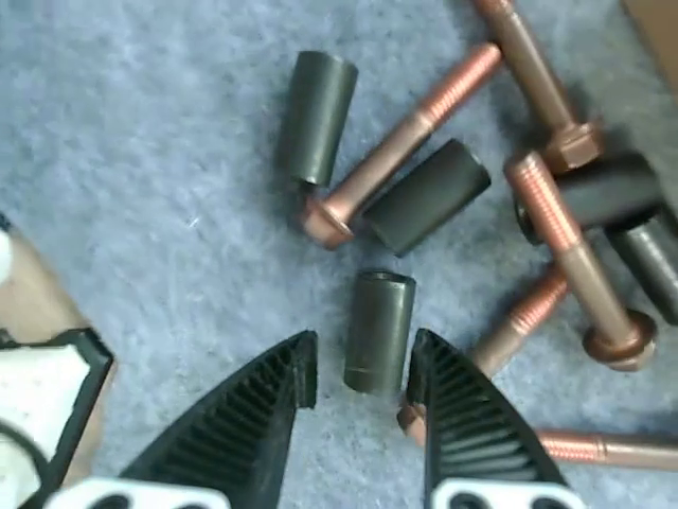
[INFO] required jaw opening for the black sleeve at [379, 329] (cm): 1.8
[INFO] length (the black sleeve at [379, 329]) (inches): 1.4
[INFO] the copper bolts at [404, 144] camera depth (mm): 136
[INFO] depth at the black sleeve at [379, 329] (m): 0.138
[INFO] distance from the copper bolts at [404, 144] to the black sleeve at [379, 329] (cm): 5.3
